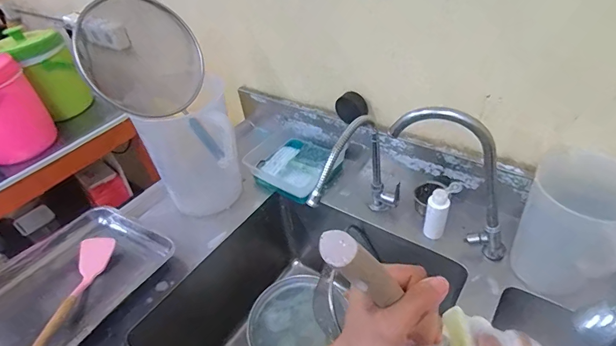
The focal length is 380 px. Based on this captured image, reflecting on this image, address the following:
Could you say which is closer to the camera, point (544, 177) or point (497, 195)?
point (544, 177)

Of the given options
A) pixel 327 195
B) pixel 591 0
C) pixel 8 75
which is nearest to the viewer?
pixel 591 0

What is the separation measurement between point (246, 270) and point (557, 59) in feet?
2.568

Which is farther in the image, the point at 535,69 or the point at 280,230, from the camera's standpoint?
the point at 280,230

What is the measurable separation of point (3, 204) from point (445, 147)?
1.137 m

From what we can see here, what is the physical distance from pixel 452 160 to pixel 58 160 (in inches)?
42.41

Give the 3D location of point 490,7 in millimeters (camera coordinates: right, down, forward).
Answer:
(290, -264, 600)

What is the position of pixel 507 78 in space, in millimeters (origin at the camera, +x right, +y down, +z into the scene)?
(346, -164, 655)

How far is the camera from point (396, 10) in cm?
68.2

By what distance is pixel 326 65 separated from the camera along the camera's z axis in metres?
0.900

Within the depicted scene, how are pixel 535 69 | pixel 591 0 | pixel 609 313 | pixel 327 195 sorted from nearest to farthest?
1. pixel 609 313
2. pixel 591 0
3. pixel 535 69
4. pixel 327 195

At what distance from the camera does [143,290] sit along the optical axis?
2.366 feet

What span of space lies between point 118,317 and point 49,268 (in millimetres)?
192

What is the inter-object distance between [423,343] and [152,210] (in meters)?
0.755

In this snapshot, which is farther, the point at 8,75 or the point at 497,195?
the point at 8,75

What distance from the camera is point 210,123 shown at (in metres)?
0.764

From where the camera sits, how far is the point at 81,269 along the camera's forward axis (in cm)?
71.5

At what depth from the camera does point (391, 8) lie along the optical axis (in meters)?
0.684

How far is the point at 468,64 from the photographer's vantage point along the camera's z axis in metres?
0.664

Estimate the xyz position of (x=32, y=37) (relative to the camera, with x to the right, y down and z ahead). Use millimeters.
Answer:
(-820, -405, 1123)

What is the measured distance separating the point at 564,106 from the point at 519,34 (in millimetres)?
140

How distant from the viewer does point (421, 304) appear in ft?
0.875

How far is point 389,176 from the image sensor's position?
880 millimetres
